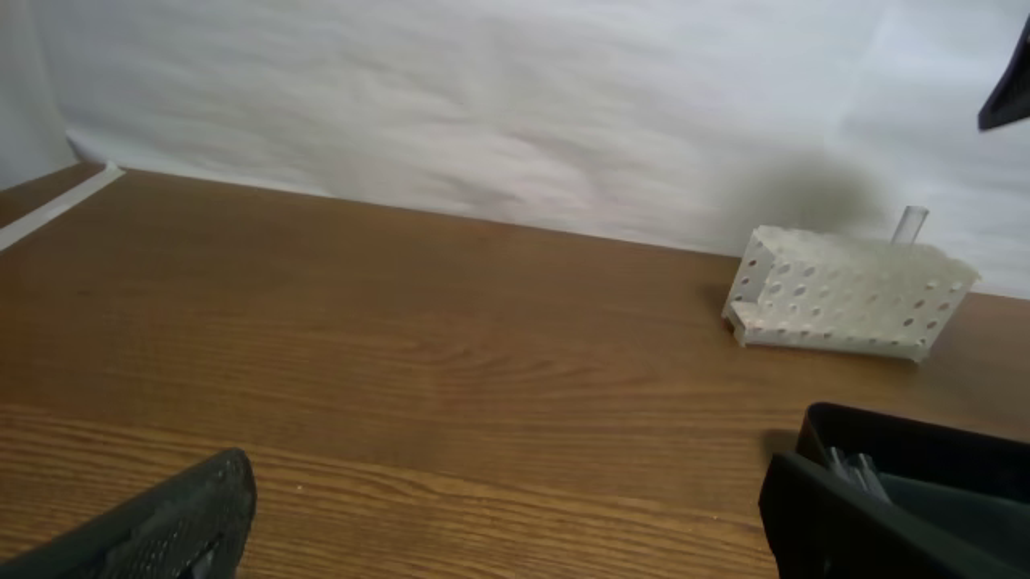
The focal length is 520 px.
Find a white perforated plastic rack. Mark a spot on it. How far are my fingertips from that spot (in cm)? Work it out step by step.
Where the fingertips would meet: at (506, 483), depth ≈ 9.7 cm
White perforated plastic rack: at (831, 291), depth ≈ 43.7 cm
Ahead = object depth - fingertip depth = 43.7 - 9.7 = 34.0 cm
Right of the fingertips ≈ 27.5 cm
Down from the fingertips ≈ -3.5 cm
Straight-line distance = √(ahead² + right² + down²) = √(34.0² + 27.5² + (-3.5)²) = 43.9 cm
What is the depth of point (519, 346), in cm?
41.9
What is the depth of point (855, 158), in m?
0.557
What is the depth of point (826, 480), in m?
0.082
